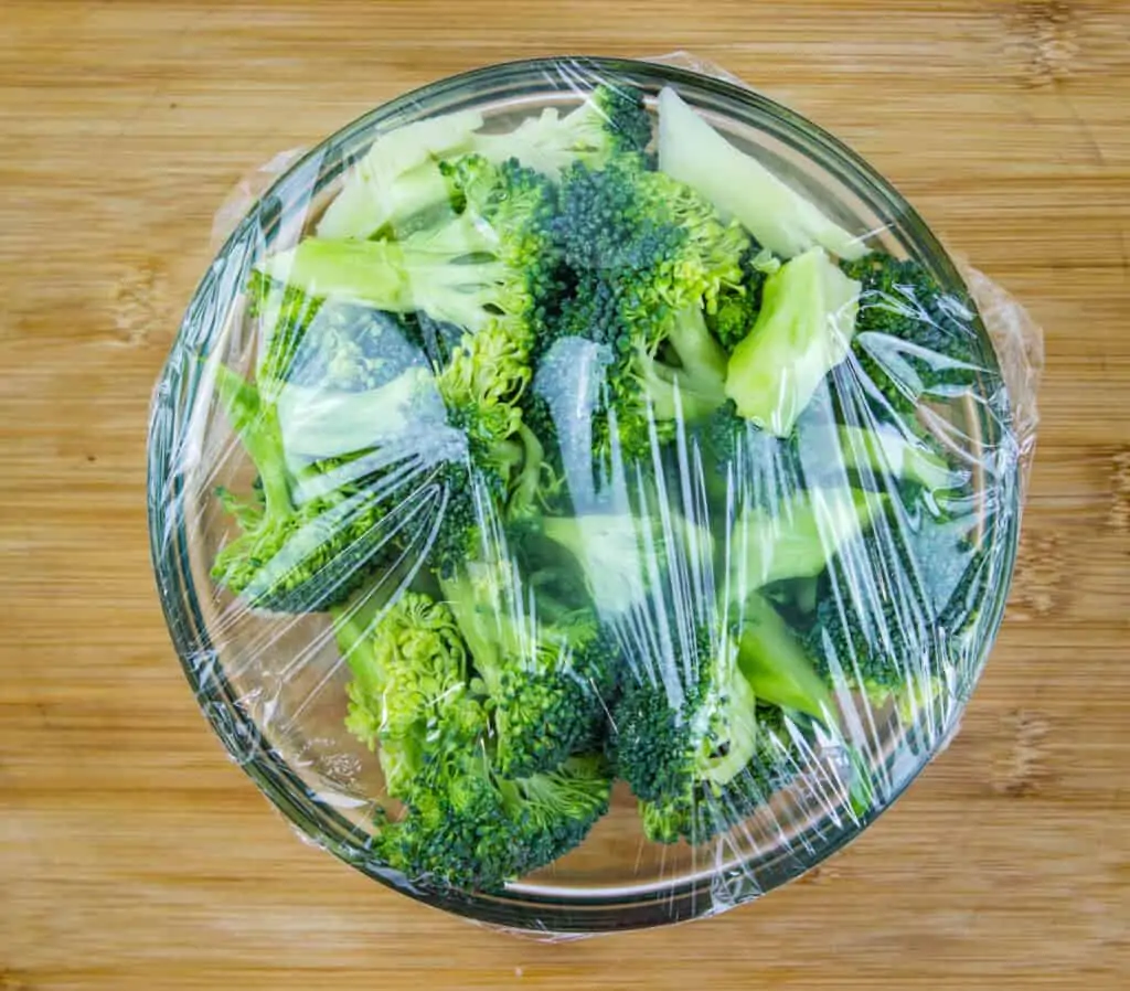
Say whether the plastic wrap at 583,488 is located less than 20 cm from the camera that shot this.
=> no
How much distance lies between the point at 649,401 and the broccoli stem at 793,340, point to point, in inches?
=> 1.4 in
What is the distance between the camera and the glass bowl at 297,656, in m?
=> 0.421 m
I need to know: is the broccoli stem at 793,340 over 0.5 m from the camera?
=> no
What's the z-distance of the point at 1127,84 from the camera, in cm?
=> 48.7 cm
